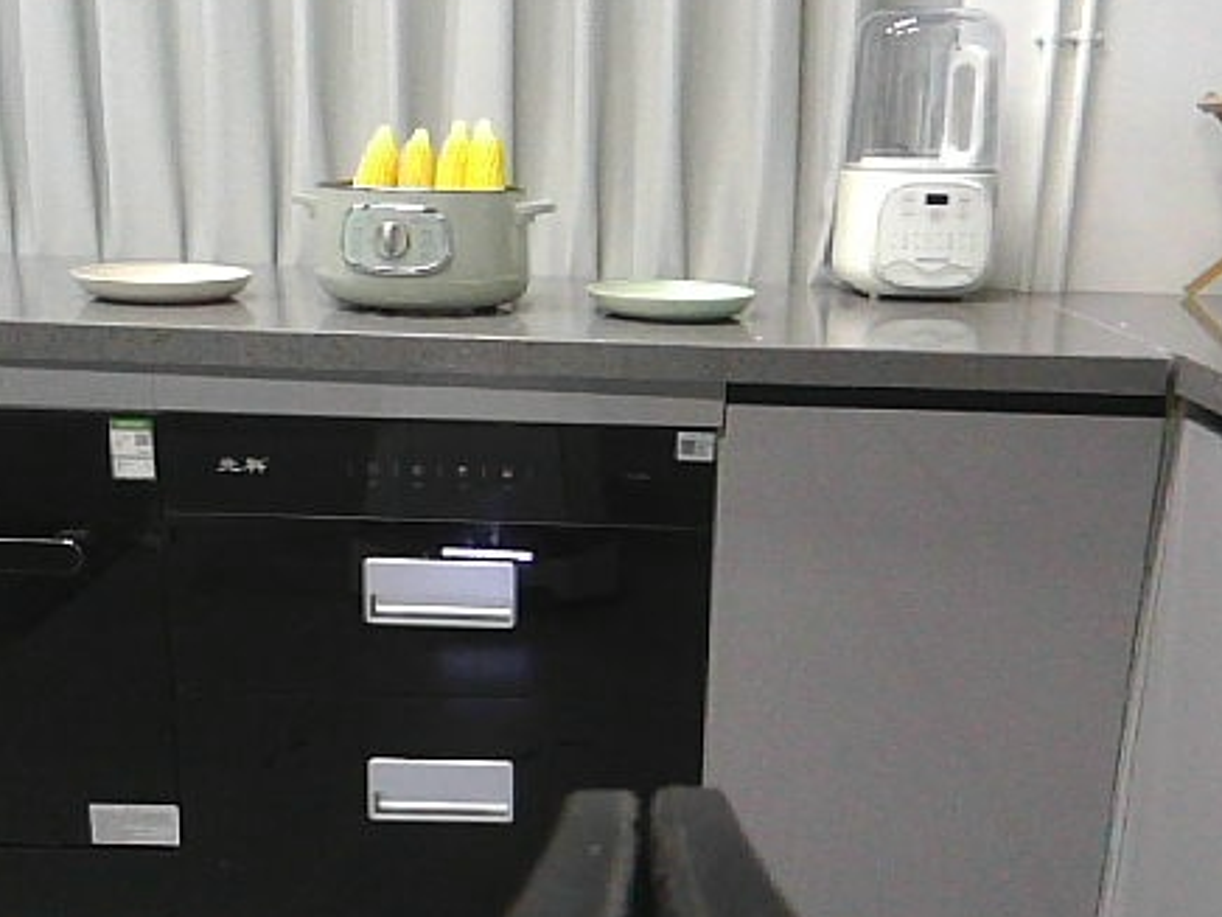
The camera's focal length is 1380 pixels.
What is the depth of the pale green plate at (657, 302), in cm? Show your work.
Actual size ≈ 17.6 cm
Edges: (595, 302), (749, 302)
Size in pixels = 749 - 595 = 154 px
Distance from the camera = focal length × actual size / size in pixels = 1380 × 17.6 / 154 = 157.7 cm
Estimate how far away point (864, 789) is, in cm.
153.2
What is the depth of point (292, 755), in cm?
157.6
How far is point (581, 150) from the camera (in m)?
1.959
